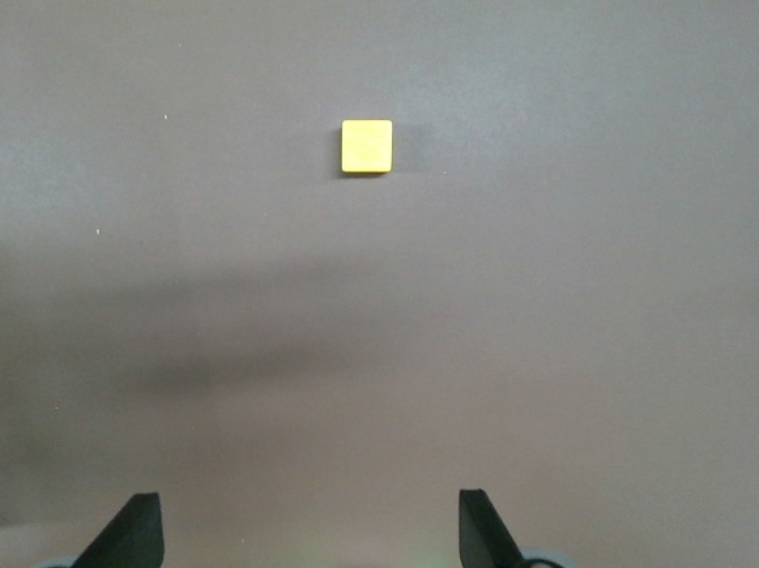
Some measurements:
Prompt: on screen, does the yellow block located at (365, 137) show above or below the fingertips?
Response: above

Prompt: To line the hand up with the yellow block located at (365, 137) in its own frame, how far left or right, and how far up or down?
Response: 3.5 cm right, 19.7 cm up

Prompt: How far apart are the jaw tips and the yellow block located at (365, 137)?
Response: 41.9 cm

